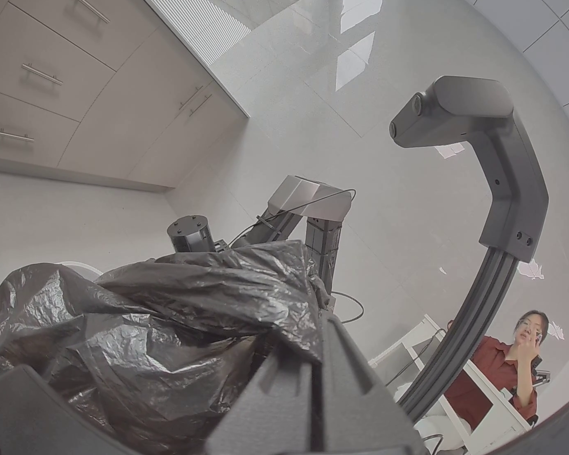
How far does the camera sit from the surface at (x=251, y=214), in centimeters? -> 126.0 centimeters
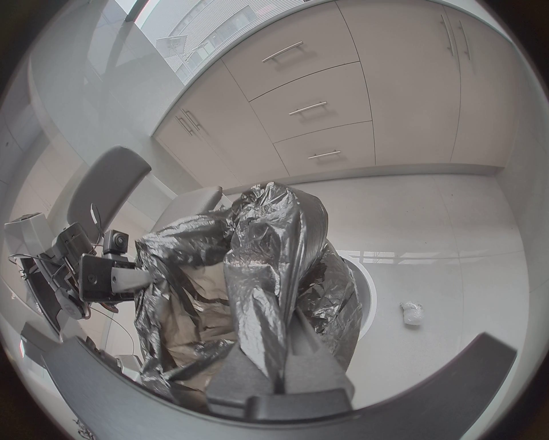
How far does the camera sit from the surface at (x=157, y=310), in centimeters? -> 9.1 centimeters
